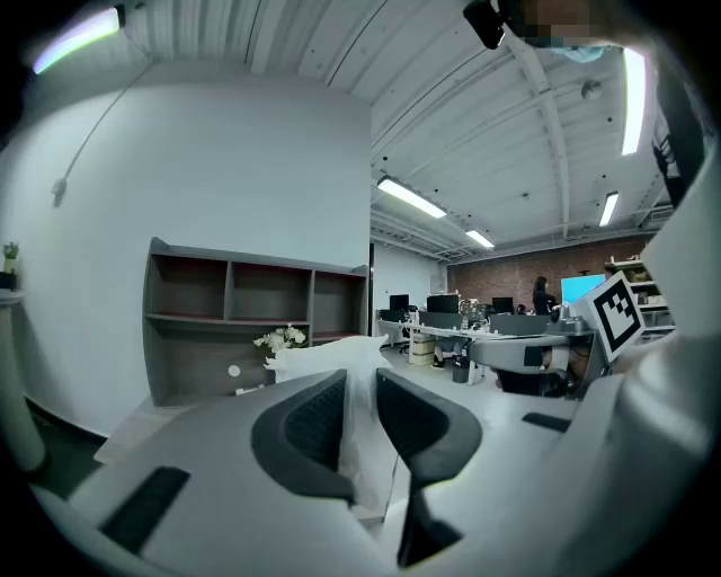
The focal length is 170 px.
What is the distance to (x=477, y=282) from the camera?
4.597m

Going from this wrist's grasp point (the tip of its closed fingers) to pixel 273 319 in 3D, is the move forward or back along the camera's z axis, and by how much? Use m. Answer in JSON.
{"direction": "forward", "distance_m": 0.528}

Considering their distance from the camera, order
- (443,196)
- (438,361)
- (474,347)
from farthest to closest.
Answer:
(438,361)
(443,196)
(474,347)

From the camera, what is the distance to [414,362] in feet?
9.993

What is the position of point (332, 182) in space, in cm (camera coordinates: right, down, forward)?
(-15.9, -60.1, 85.6)

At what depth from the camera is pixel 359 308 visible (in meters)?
0.811

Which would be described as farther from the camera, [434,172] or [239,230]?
[434,172]

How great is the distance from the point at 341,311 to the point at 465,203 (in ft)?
10.103

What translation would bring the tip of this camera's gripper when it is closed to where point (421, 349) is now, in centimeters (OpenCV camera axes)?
(111.6, 108.2, 284.8)

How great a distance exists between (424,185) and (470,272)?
3.646 metres

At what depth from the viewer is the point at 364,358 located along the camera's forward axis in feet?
0.347

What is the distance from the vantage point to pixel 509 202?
2.237 m

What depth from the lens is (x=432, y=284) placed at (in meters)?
4.813

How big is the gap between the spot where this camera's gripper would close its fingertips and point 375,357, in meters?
0.008

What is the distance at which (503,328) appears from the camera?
1.767 meters

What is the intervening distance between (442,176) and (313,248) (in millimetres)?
2288

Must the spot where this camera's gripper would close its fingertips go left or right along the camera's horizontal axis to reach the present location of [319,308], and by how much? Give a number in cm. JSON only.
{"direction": "left", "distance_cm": 20.5}

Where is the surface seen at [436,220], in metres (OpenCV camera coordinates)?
(1.519, -1.388, 3.135)

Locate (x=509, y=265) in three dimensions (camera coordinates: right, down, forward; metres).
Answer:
(4.274, -0.678, 3.961)

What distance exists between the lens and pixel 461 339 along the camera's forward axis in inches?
106.57

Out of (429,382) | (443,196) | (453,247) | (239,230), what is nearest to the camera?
(429,382)

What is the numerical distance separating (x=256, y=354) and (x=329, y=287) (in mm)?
443

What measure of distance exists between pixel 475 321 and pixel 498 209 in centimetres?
218.5

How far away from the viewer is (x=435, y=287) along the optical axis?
4.845 metres

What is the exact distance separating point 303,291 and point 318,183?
580 mm

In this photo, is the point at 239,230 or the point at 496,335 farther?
the point at 496,335

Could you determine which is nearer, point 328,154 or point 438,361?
point 328,154
